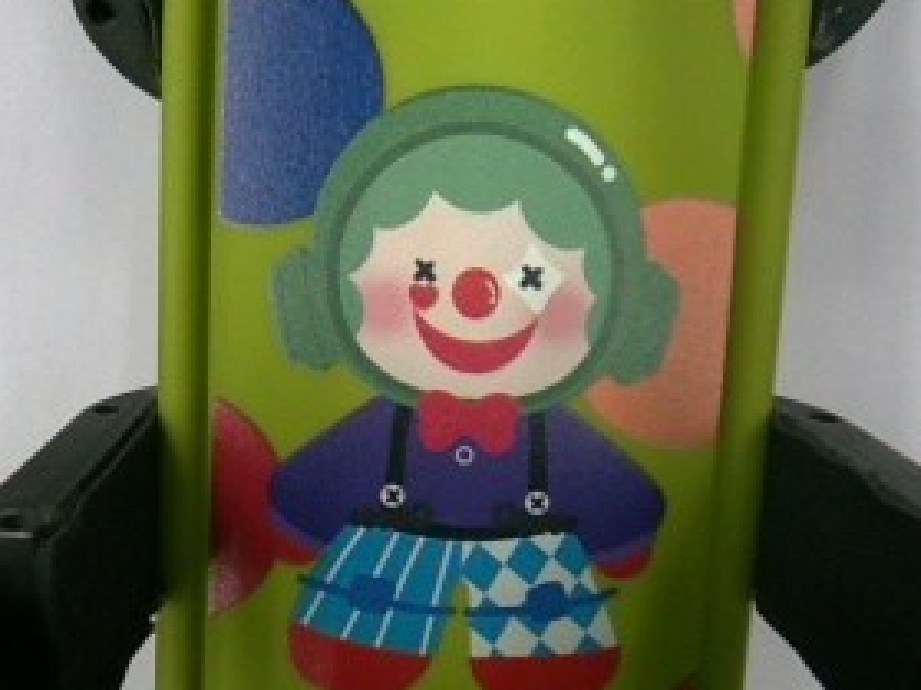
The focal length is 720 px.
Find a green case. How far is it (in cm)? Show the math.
Position in the image: (480, 176)
Opposite edges: (163, 373), (770, 373)
Size in the image = 770 - 163 = 607 px
Actual size ~ 6.4 cm
Distance = focal length * actual size / size in the image = 720 * 6.4 / 607 = 7.6 cm
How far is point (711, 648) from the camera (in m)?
0.078
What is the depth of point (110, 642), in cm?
6.9
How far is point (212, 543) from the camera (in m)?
0.078
